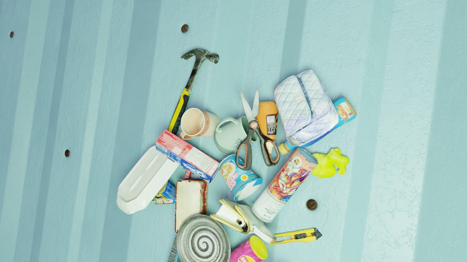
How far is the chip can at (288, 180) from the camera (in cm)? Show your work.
Edge pixels: (310, 152), (259, 218)
Physical size across the view ≈ 22.4 cm
Size in pixels = sqrt((310 - 259)^2 + (218 - 152)^2) = 83 px
Focal length ≈ 330 px
Distance = focal length * physical size / size in pixels = 330 * 22.4 / 83 = 89.1 cm
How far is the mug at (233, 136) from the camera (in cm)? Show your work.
Edge pixels: (229, 117), (229, 153)
Physical size across the view ≈ 10.5 cm
Size in pixels = 153 - 117 = 36 px
Distance = focal length * physical size / size in pixels = 330 * 10.5 / 36 = 96.2 cm
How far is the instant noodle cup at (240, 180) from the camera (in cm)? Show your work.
Edge pixels: (220, 162), (254, 192)
Physical size across the view ≈ 13.1 cm
Size in pixels = sqrt((254 - 220)^2 + (192 - 162)^2) = 45 px
Distance = focal length * physical size / size in pixels = 330 * 13.1 / 45 = 96.1 cm
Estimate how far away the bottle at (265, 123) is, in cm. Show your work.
Edge pixels: (272, 101), (270, 139)
Physical size across the view ≈ 10.7 cm
Size in pixels = sqrt((272 - 270)^2 + (139 - 101)^2) = 38 px
Distance = focal length * physical size / size in pixels = 330 * 10.7 / 38 = 92.9 cm
